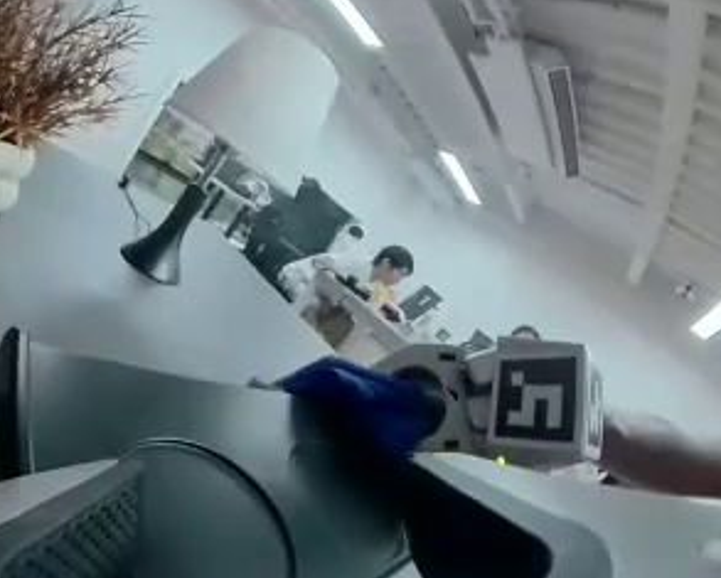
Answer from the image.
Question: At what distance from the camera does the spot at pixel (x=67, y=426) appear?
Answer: 101 mm

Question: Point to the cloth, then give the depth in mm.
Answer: (x=358, y=397), 287 mm

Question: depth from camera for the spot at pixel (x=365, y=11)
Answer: 2671 mm

